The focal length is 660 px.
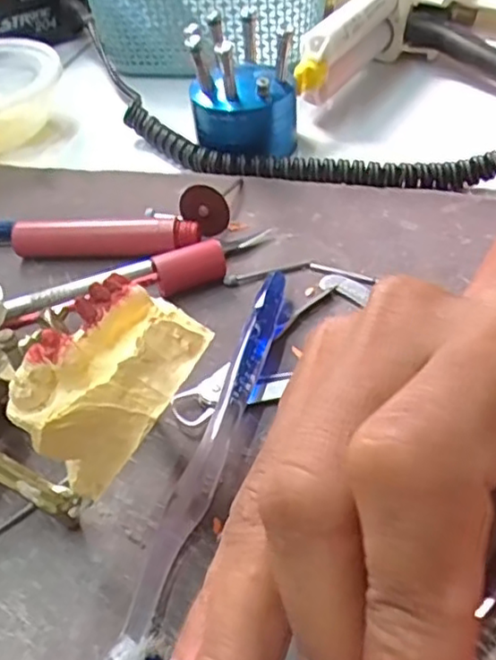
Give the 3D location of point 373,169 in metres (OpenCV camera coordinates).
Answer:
(0.063, -0.080, 0.330)

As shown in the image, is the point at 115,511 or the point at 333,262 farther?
the point at 333,262

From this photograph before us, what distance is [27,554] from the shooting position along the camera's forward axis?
207 millimetres

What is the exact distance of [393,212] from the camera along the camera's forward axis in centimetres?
32.2

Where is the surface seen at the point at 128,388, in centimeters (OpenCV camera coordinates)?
(-2.9, 1.4, 16.2)

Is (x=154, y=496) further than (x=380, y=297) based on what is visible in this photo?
Yes

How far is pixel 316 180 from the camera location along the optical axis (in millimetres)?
342

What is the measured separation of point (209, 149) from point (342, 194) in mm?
79

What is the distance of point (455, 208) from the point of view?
12.60 inches

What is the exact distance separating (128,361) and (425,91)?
360 mm

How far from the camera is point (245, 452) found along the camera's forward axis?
229 millimetres

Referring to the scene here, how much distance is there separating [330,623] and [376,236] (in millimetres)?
229

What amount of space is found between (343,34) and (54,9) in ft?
0.820

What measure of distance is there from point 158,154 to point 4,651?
27.6 centimetres

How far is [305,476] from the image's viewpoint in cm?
10.9

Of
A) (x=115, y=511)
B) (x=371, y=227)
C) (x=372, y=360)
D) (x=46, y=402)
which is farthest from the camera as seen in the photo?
(x=371, y=227)

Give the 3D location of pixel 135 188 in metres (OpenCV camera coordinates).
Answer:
(-0.061, -0.078, 0.360)

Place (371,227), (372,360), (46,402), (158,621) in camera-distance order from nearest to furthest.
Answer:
(372,360) < (46,402) < (158,621) < (371,227)

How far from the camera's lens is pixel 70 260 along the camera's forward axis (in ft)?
1.027

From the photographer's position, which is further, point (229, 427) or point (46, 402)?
point (229, 427)

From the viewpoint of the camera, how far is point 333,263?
29.7 centimetres

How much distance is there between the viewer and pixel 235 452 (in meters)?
0.229

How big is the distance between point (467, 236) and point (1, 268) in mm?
221
